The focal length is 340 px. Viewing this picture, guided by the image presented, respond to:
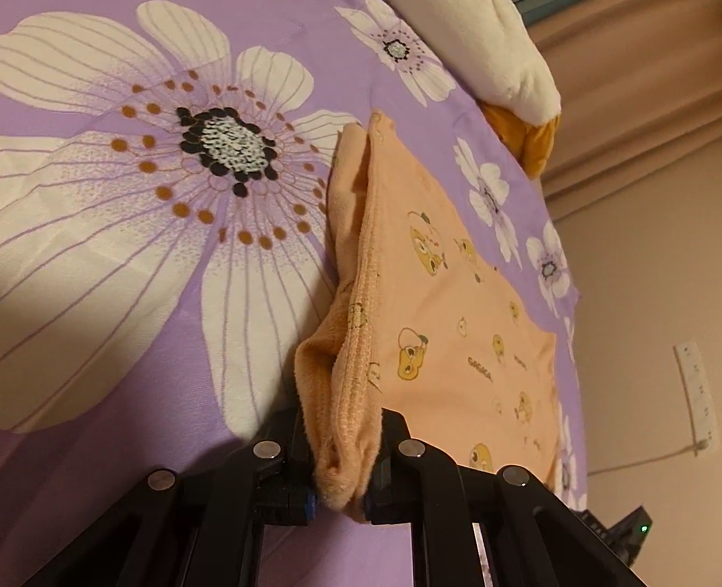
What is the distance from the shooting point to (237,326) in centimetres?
10.3

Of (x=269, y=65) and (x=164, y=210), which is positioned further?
(x=269, y=65)

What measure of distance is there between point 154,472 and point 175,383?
26 mm

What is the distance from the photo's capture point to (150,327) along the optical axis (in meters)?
0.080

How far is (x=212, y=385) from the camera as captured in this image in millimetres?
89

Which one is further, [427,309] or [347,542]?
[427,309]

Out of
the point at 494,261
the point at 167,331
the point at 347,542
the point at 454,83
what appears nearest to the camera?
the point at 167,331

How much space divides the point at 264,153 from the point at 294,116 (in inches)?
2.02

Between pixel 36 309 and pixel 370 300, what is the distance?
0.355 ft

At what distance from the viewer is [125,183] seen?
83 millimetres

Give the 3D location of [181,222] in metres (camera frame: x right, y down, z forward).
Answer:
(-0.057, -0.023, 0.097)

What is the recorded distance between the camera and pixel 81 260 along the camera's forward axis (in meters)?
0.068

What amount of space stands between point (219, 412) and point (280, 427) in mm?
19

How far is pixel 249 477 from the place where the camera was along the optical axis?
0.217ft

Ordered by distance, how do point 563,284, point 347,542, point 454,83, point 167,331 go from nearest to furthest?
1. point 167,331
2. point 347,542
3. point 454,83
4. point 563,284

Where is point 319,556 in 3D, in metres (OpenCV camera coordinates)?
(-0.012, 0.093, 0.094)

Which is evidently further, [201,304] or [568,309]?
[568,309]

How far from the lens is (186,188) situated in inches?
4.02

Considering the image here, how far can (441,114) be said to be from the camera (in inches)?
20.68

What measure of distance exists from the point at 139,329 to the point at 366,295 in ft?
0.258

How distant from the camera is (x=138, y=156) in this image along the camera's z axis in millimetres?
89

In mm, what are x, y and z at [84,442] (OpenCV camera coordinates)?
(-64, 35, 55)

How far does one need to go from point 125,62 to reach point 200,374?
0.131 metres
